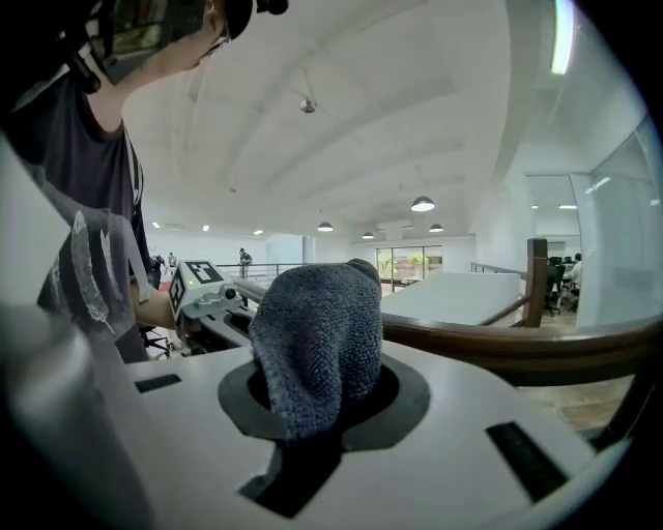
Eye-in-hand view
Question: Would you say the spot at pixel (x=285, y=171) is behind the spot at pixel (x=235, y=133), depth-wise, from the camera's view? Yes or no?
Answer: Yes

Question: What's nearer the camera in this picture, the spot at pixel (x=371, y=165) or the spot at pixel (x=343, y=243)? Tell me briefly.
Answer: The closer one is the spot at pixel (x=371, y=165).

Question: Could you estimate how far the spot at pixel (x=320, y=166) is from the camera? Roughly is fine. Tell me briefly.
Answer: It's 3.5 m away.

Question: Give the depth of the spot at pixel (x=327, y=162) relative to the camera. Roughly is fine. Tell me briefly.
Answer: The camera is 3.4 m from the spot at pixel (x=327, y=162).

